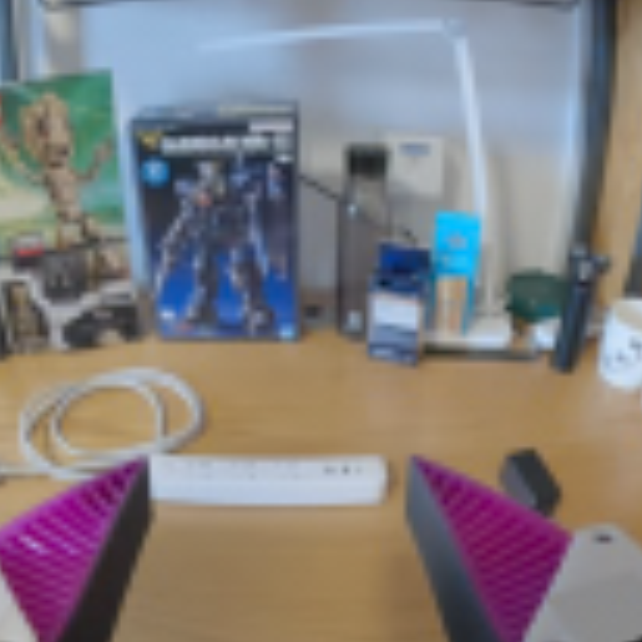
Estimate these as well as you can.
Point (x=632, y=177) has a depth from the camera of 67.7 cm.
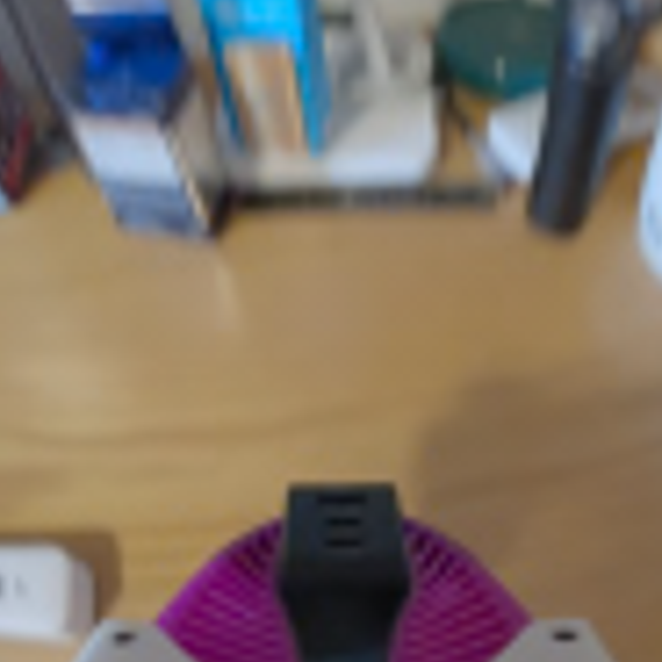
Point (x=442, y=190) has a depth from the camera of 37.3 cm.
